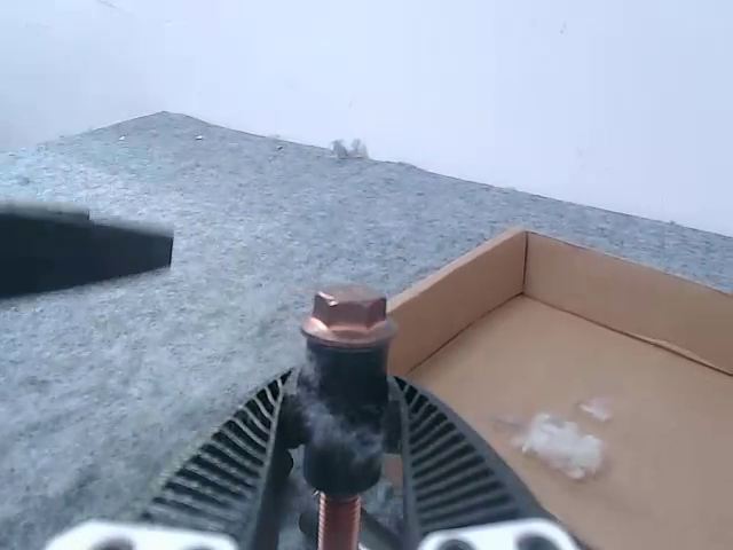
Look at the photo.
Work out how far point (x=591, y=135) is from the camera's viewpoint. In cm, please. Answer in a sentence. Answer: The camera is separated from point (x=591, y=135) by 37.2 centimetres.
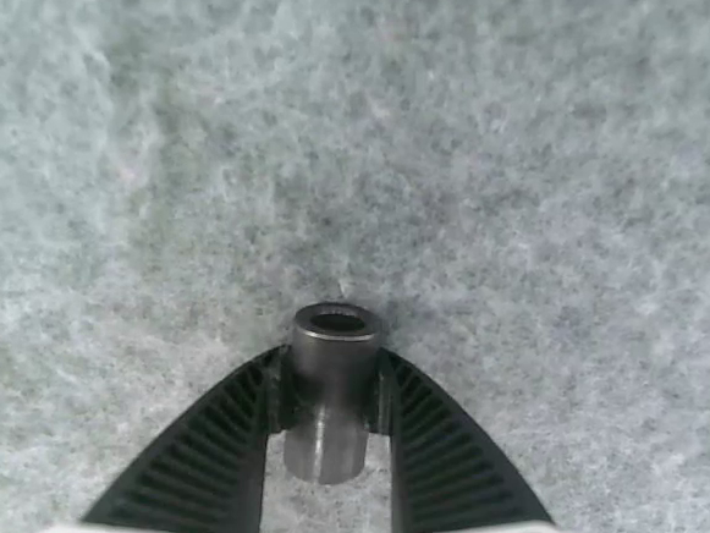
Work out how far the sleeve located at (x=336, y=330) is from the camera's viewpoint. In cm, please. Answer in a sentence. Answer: The camera is separated from the sleeve located at (x=336, y=330) by 10.6 centimetres.
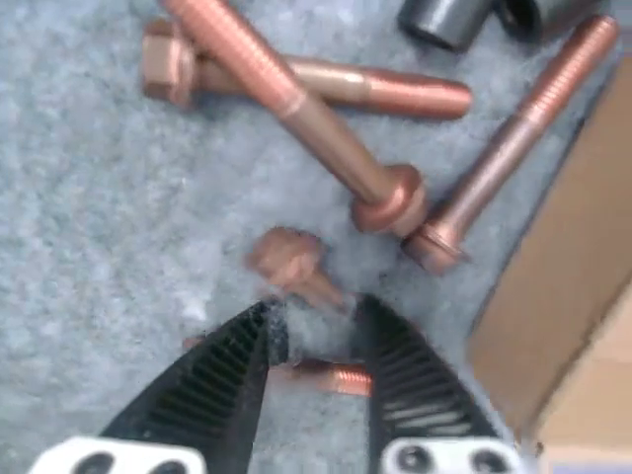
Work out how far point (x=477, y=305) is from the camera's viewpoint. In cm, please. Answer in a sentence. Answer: The camera is separated from point (x=477, y=305) by 14.4 centimetres.
